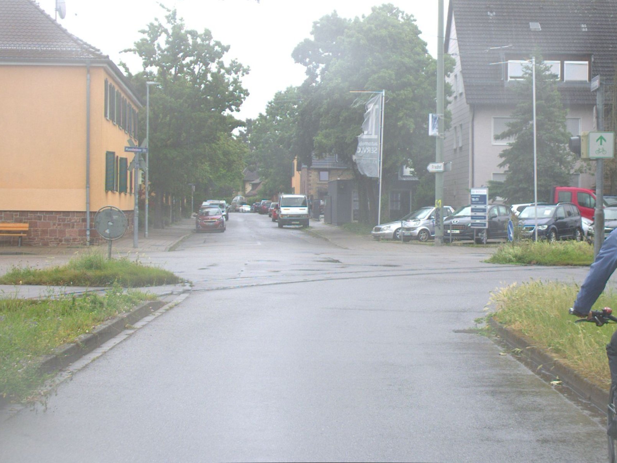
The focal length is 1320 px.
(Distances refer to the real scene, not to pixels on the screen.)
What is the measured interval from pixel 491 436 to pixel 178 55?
220 ft

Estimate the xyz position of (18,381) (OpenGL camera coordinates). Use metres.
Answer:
(-1.90, -0.98, -8.71)

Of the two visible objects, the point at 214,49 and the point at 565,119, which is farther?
the point at 214,49

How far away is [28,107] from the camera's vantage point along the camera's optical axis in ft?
158

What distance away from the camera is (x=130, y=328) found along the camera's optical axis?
1553 cm

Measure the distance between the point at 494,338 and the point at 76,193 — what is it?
33682mm

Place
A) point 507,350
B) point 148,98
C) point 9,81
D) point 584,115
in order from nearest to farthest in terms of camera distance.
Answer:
1. point 507,350
2. point 9,81
3. point 148,98
4. point 584,115

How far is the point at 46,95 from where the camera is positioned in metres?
48.0

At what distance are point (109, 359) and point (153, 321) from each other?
156 inches

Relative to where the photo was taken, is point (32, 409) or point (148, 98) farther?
point (148, 98)

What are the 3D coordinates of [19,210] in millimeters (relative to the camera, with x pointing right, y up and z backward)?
(-10492, 756, -48169)

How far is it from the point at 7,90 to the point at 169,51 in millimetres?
26917

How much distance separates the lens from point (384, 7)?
6755 cm

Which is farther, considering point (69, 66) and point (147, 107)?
point (147, 107)

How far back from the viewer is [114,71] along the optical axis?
4821 centimetres

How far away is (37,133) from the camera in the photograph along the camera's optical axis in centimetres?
4807

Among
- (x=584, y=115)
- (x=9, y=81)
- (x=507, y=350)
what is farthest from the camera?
(x=584, y=115)

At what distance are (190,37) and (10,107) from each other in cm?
2556

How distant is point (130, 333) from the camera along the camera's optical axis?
50.5ft

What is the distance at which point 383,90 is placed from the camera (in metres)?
64.2

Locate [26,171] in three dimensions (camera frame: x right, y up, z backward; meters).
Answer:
(-10.24, 2.16, -48.08)

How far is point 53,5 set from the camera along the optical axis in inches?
1961

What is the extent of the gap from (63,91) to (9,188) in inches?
158
